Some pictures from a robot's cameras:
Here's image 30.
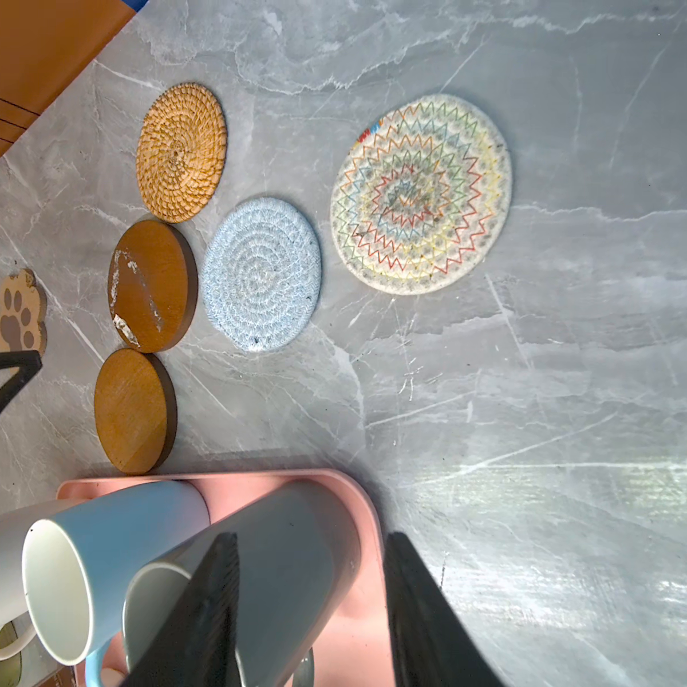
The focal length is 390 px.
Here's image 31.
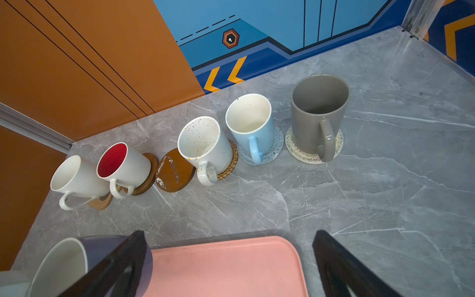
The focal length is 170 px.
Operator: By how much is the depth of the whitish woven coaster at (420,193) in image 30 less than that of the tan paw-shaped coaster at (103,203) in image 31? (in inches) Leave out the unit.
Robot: 8.7
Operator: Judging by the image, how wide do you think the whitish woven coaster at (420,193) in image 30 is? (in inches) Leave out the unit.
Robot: 4.1
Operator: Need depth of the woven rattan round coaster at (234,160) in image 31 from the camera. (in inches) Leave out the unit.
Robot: 14.9
